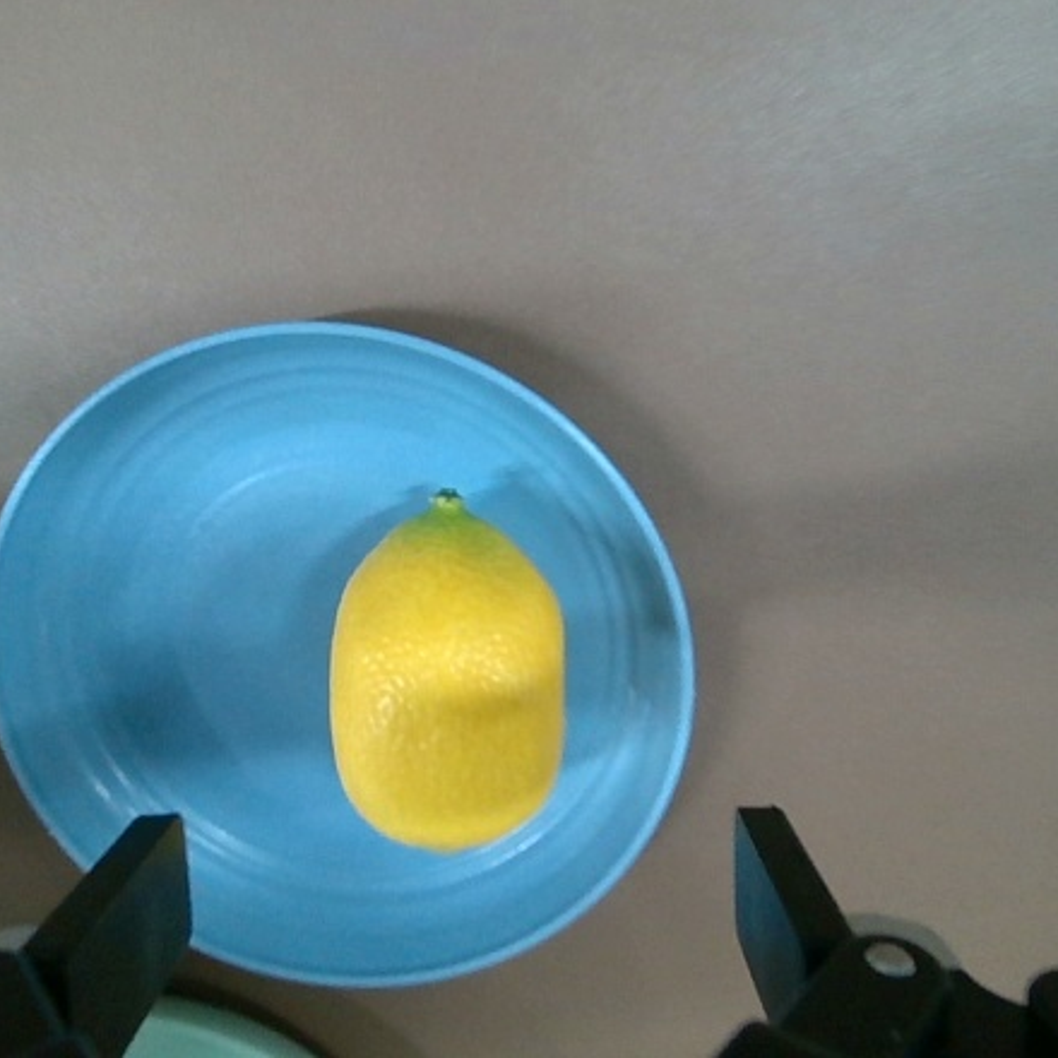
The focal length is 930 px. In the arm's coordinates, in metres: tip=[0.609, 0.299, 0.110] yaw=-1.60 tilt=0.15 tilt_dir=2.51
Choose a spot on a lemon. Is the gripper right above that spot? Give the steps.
Lemon: at (448, 636)
Going straight down, the gripper lands at: (495, 687)
Gap right in the image ≈ -0.011 m
Gap up in the image ≈ 0.013 m
Image right, in the arm's axes = (cos(yaw), sin(yaw)) = (cos(-1.60), sin(-1.60)) = (-0.029, -1.000)
Image up, in the arm's axes = (-sin(yaw), cos(yaw)) = (1.000, -0.029)
Move = gap right × image right + gap up × image up = -0.011 × (-0.029, -1.000) + 0.013 × (1.000, -0.029) = (0.013, 0.011) m
New position = tip + move = (0.609, 0.299) + (0.013, 0.011) = (0.622, 0.310) m
Distance to move = √(0.013² + 0.011²) = 0.017 m
Lined up (within 0.02 m)? 0.017 < 0.02, so yes
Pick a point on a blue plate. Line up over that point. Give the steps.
Blue plate: at (191, 522)
Going straight down, the gripper lands at: (495, 687)
Gap right in the image ≈ -0.093 m
Gap up in the image ≈ 0.024 m
Image right, in the arm's axes = (cos(yaw), sin(yaw)) = (cos(-1.60), sin(-1.60)) = (-0.029, -1.000)
Image up, in the arm's axes = (-sin(yaw), cos(yaw)) = (1.000, -0.029)
Move = gap right × image right + gap up × image up = -0.093 × (-0.029, -1.000) + 0.024 × (1.000, -0.029) = (0.027, 0.092) m
New position = tip + move = (0.609, 0.299) + (0.027, 0.092) = (0.636, 0.391) m
Distance to move = √(0.027² + 0.092²) = 0.096 m
Lined up already (within 0.02 m)? 0.096 ≥ 0.02, so no
